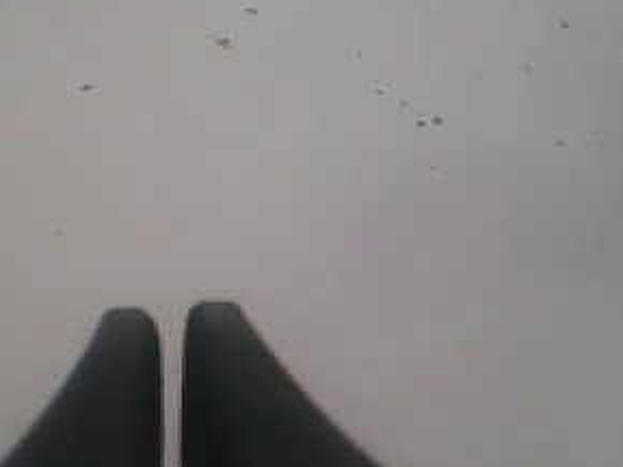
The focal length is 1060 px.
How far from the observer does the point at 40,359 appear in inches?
23.23

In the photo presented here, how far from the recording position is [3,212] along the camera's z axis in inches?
22.29

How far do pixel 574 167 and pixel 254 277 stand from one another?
0.185 metres

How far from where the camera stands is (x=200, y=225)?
592mm

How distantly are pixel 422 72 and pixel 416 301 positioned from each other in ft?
0.420

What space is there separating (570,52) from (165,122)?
0.223 meters

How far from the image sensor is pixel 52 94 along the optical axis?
56.0 cm

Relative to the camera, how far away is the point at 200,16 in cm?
56.9

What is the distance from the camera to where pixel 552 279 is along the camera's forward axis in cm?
61.9

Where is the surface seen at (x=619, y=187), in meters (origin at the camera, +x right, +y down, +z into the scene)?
(0.166, -0.027, 0.615)

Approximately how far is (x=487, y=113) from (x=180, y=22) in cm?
17.6

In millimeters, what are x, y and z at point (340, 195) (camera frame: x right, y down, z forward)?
(16, -21, 601)

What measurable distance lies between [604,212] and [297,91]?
181 millimetres

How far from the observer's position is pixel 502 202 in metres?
0.610

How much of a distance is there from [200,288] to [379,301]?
101 mm

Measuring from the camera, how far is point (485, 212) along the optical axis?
24.04 inches

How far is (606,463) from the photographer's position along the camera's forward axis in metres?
0.641

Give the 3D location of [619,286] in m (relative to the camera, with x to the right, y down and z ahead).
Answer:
(0.167, 0.027, 0.623)
